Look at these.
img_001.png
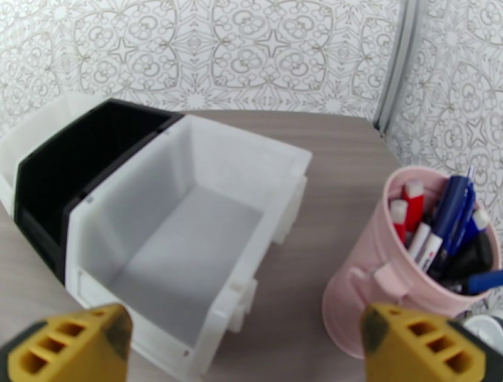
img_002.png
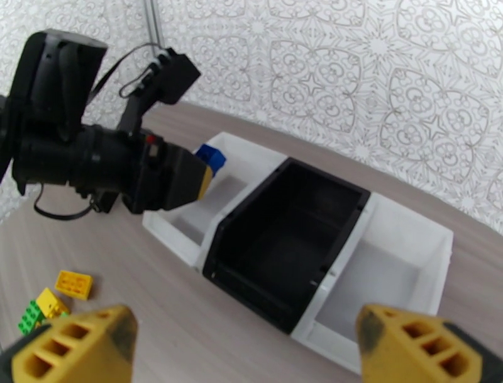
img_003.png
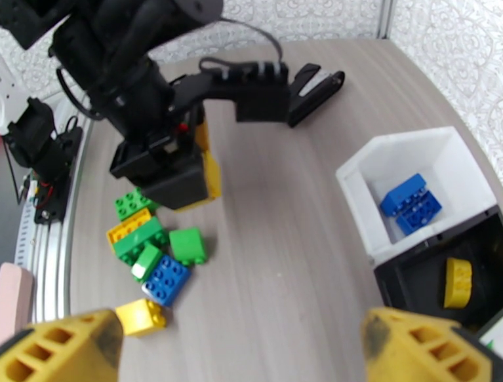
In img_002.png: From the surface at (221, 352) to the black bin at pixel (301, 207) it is 226 mm.
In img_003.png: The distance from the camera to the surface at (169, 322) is 262 mm.
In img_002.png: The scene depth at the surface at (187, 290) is 302 mm.
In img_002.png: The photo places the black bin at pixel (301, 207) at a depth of 374 mm.
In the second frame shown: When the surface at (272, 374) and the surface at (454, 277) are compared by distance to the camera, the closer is the surface at (272, 374).
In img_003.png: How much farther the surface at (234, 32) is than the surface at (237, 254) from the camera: 266 mm.
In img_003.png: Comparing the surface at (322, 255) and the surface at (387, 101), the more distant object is the surface at (387, 101).
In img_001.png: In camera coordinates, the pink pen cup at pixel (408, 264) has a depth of 92 mm.
